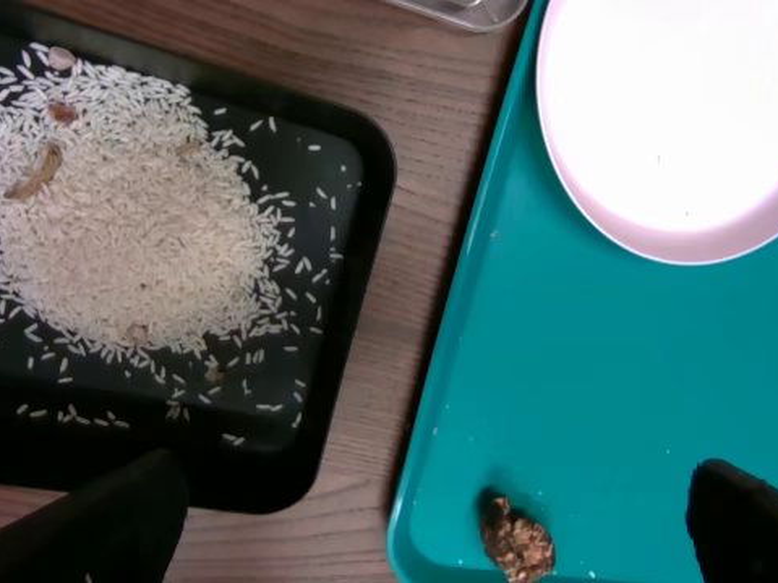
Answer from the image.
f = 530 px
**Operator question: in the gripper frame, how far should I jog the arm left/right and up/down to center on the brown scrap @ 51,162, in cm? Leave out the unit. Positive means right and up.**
-16.4, +2.4

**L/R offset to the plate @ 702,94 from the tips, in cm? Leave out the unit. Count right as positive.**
+14.0

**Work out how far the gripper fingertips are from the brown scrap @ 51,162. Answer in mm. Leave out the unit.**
225

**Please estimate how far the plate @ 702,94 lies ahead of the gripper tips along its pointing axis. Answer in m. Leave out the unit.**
0.226

